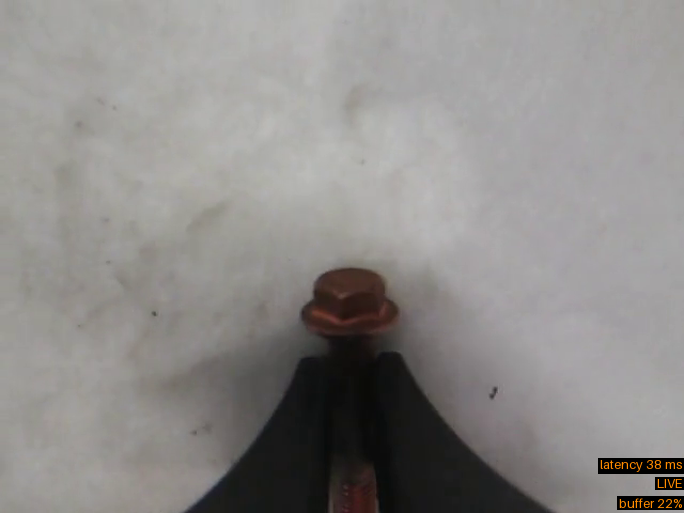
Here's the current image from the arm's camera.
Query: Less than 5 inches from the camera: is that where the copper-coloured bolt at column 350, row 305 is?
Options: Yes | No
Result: Yes
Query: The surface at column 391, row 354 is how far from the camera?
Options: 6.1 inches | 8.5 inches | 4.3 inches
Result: 4.3 inches
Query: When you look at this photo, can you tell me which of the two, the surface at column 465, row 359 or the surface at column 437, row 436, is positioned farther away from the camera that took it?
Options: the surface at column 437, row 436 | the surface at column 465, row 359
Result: the surface at column 465, row 359
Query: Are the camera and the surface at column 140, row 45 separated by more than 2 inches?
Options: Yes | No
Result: Yes
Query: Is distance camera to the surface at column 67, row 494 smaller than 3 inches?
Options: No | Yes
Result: No
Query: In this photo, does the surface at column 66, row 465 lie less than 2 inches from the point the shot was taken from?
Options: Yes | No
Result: No
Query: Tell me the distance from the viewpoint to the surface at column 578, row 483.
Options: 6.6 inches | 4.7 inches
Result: 4.7 inches
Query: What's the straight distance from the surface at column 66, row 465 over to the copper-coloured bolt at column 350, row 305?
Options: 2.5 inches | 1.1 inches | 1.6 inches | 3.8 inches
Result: 2.5 inches
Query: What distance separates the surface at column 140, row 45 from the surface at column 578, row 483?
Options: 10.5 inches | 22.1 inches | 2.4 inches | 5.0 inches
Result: 5.0 inches
